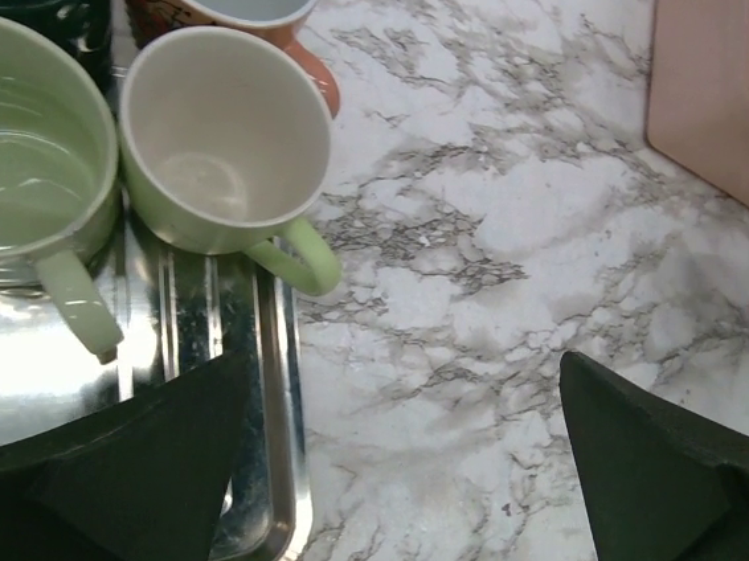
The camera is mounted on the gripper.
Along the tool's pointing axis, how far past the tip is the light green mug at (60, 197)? 12.2 centimeters
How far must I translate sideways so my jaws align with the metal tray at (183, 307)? left 12.5 centimeters
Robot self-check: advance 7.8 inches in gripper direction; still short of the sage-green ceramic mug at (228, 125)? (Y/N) N
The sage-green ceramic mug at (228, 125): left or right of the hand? left
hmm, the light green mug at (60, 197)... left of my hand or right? left
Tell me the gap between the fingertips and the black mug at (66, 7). 19.6 centimeters
